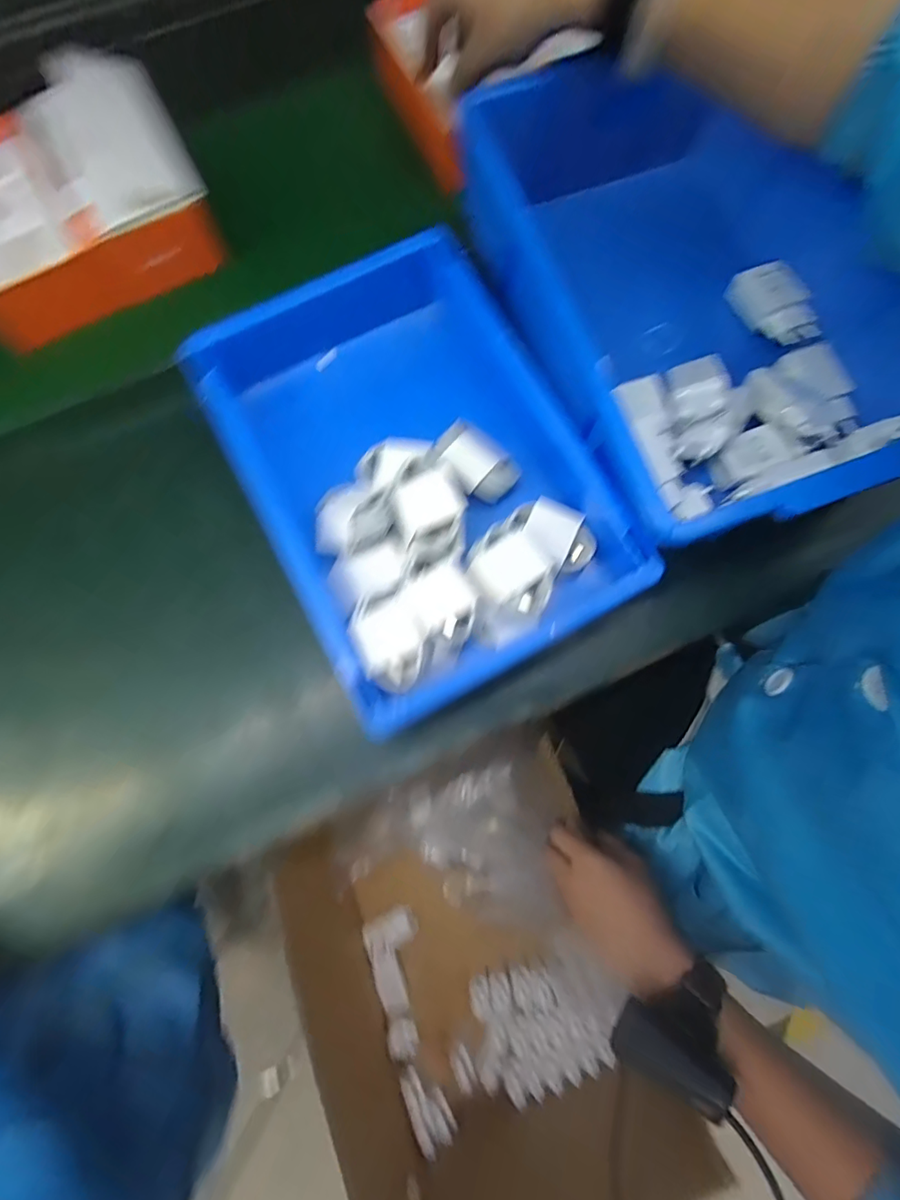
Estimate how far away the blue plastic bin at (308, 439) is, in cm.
37.6
